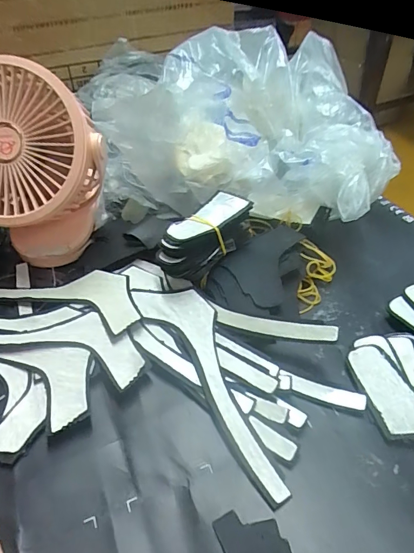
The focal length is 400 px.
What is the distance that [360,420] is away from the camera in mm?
261

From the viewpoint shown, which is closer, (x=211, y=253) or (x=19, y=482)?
(x=19, y=482)

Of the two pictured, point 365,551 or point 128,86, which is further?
point 128,86

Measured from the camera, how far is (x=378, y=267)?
14.14 inches

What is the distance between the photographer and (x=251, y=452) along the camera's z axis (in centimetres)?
24.5

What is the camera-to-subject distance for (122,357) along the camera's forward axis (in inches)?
11.51

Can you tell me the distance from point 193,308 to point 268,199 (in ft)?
0.425

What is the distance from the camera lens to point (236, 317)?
12.04 inches

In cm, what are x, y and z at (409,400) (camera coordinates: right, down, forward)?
(13.1, 8.0, 25.9)

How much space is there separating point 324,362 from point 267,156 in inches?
7.14

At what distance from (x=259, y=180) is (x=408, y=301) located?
15.8 cm

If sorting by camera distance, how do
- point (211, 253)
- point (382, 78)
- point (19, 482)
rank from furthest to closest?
point (382, 78) → point (211, 253) → point (19, 482)

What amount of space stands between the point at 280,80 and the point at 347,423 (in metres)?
0.298

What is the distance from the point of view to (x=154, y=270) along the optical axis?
1.154 feet

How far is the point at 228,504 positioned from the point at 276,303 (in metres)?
0.139

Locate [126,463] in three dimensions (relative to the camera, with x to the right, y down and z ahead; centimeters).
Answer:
(-5.0, 11.6, 24.9)

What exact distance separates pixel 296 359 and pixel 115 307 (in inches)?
5.78

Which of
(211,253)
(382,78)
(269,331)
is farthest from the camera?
(382,78)

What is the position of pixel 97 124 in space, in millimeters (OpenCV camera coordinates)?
(-95, -132, 347)

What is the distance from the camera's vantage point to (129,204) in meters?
0.407

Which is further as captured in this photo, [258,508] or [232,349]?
[232,349]

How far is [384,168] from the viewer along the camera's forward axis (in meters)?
0.353

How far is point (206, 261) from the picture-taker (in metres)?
0.325
